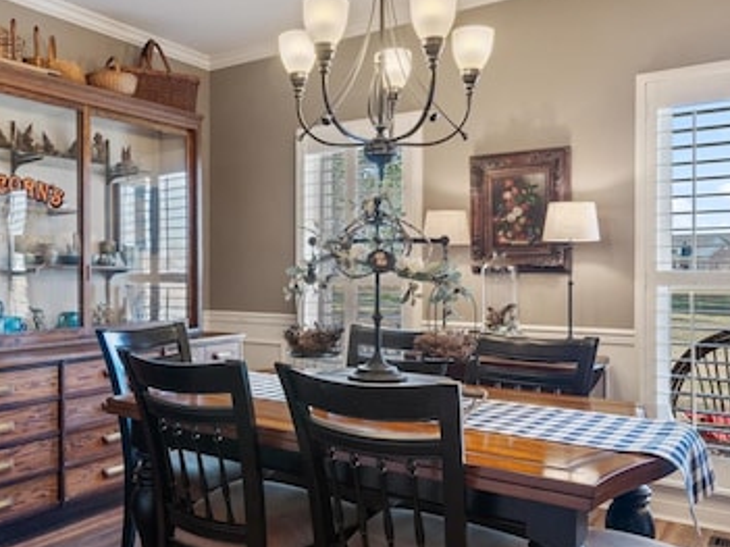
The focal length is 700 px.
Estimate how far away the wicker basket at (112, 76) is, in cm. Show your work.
Edges: (87, 74), (137, 88)
True size ~ 29.6 cm
Apparent size = sqrt((137 - 87)**2 + (88 - 74)**2) = 52 px
Depth = focal length * true size / apparent size = 700 * 29.6 / 52 = 398.5 cm
